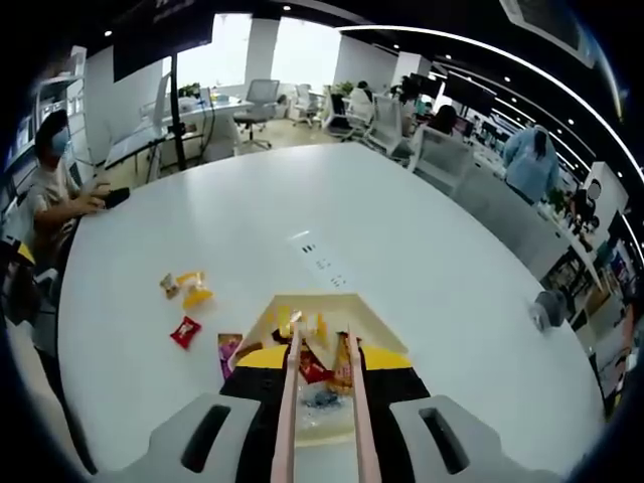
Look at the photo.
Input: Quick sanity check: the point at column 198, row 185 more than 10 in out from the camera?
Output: Yes.
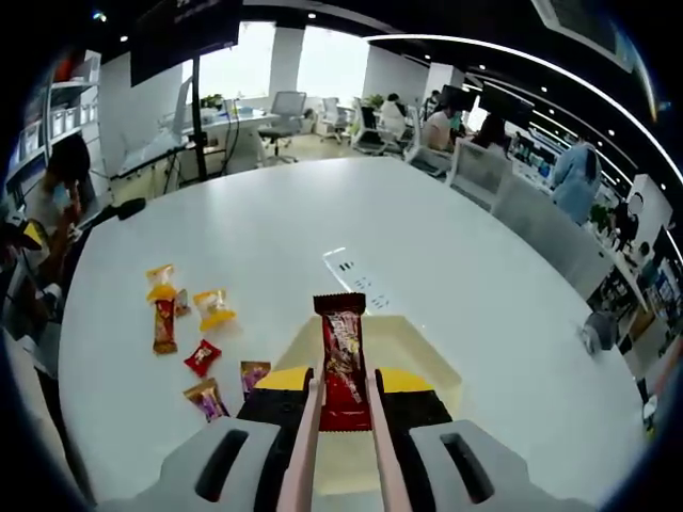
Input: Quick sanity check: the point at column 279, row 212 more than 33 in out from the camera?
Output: No.
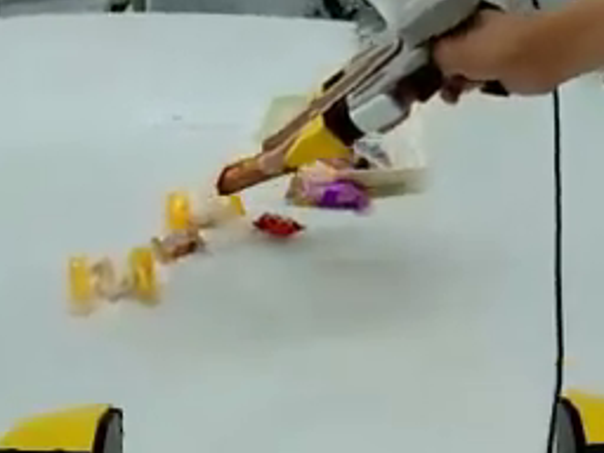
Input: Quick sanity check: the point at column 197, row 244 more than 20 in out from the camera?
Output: No.
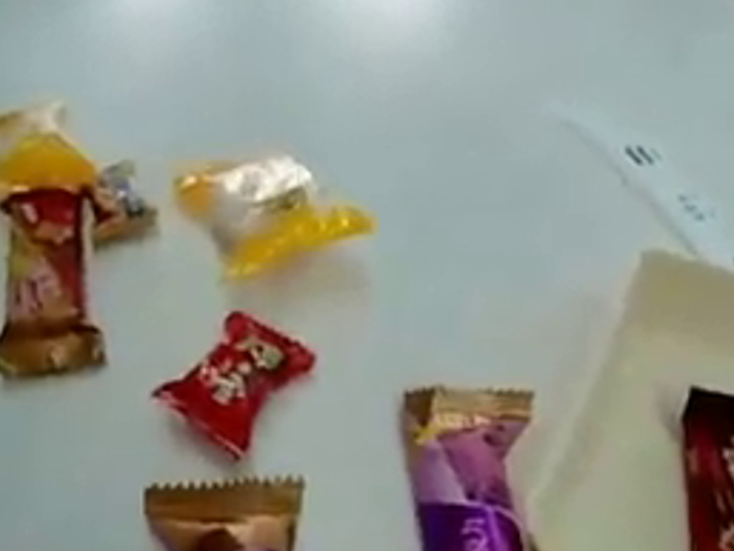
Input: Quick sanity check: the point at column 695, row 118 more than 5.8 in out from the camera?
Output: Yes.
